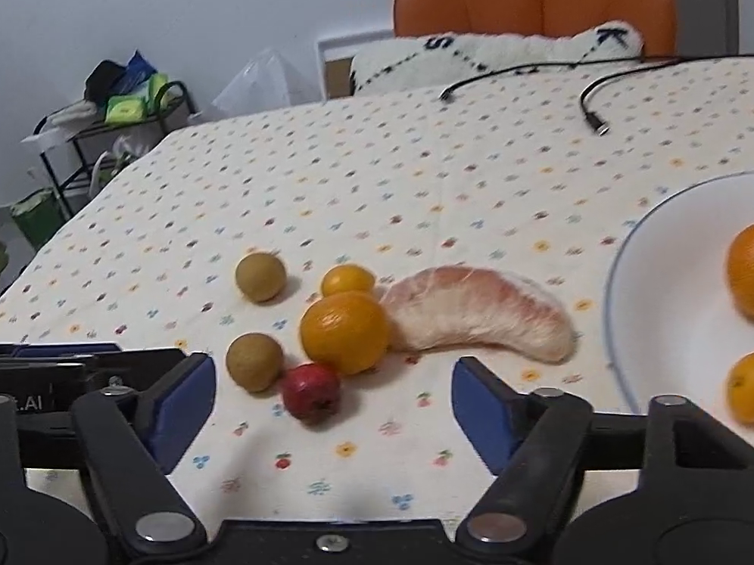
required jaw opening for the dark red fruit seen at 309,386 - 0.9 in
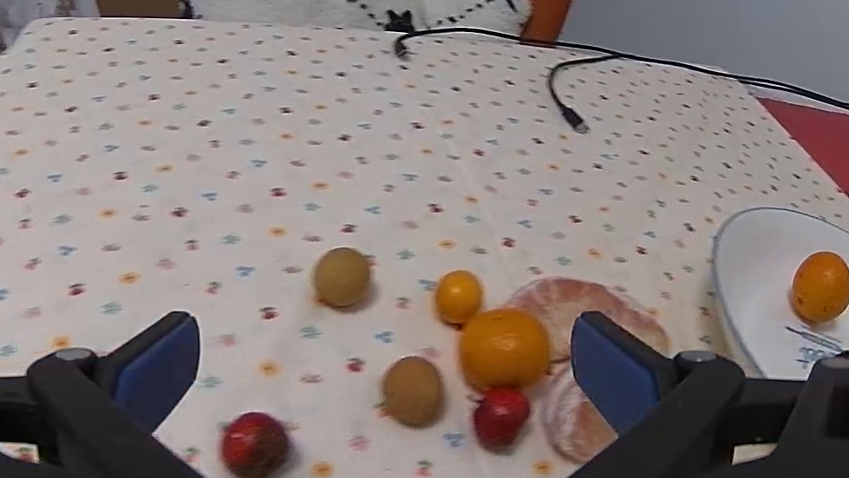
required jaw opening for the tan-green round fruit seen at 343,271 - 1.0 in
